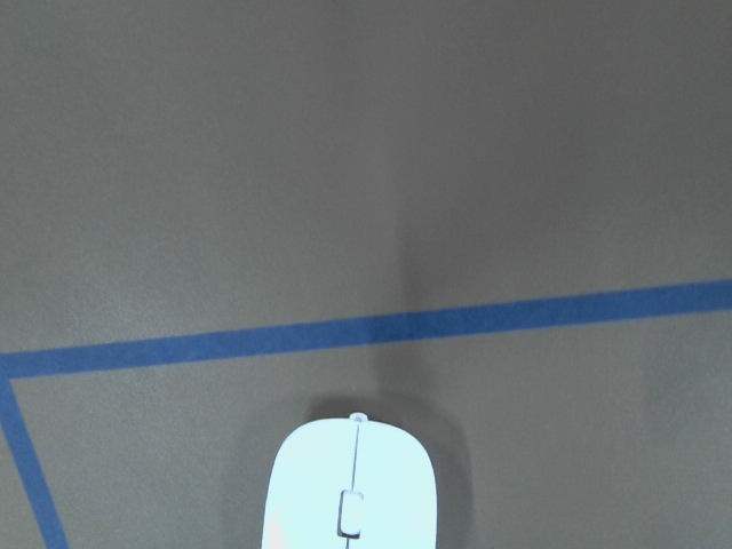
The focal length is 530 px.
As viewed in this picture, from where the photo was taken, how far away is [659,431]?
0.179 m

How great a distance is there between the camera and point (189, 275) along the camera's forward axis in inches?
6.93

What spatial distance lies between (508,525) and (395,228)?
11.6 centimetres

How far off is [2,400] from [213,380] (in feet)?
0.266

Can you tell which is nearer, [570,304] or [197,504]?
[570,304]

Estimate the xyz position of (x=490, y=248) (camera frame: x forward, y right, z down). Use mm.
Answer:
(166, 39, -9)

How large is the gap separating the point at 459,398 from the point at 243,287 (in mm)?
82

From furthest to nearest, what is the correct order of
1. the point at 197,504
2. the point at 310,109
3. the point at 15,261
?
the point at 197,504 → the point at 15,261 → the point at 310,109

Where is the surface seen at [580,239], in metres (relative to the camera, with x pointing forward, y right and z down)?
(0.163, 0.066, -0.011)

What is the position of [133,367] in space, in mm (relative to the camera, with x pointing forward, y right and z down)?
(187, -82, 32)

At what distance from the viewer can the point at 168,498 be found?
0.200 metres

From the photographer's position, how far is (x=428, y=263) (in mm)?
169

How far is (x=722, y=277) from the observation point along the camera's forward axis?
0.163 meters

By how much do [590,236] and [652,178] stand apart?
24mm

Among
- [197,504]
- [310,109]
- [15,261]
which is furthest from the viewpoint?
[197,504]

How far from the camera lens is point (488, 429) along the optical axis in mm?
182

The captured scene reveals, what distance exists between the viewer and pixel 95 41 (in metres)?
0.158

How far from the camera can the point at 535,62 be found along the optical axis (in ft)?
0.494

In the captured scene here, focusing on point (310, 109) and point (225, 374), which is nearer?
point (310, 109)

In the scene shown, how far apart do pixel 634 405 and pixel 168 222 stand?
16.5 cm

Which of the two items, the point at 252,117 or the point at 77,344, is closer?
the point at 252,117

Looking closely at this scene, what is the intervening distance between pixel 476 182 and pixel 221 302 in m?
0.091

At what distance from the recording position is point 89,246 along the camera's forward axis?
176 mm
